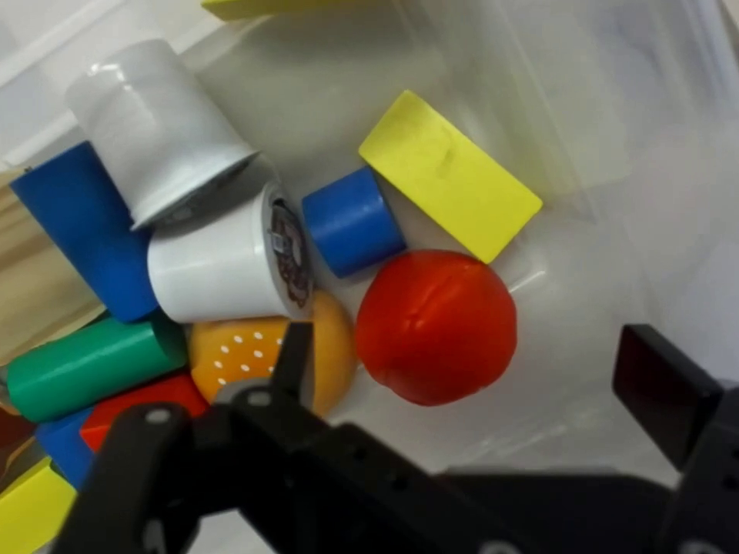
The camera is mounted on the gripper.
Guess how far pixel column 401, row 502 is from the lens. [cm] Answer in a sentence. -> From where the picture was taken, pixel column 401, row 502 is about 8.0 centimeters away.
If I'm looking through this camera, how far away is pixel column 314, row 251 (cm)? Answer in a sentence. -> Judging by eye, pixel column 314, row 251 is 22.4 centimeters from the camera.
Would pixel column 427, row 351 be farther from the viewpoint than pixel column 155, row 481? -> yes
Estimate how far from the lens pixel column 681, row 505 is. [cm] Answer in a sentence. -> In this image, the depth of pixel column 681, row 505 is roughly 7.8 centimeters.
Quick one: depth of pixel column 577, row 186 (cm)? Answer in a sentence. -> Relative to the camera, pixel column 577, row 186 sits at a depth of 22.9 centimeters.
